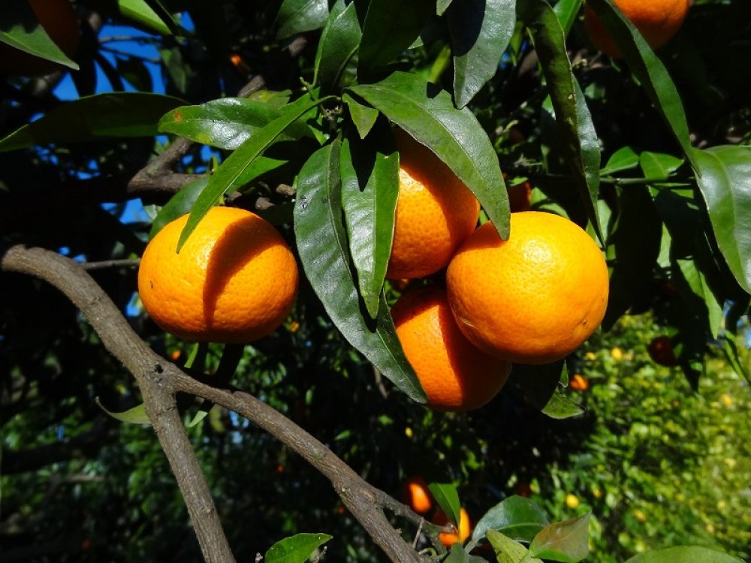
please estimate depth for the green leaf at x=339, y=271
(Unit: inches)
roughly 12.5 in
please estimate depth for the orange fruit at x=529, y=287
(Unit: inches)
roughly 12.6 in
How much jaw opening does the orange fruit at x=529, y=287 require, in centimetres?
roughly 6.5 cm
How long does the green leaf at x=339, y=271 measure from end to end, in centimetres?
roughly 10.4 cm
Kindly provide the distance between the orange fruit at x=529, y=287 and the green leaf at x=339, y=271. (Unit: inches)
roughly 3.0 in
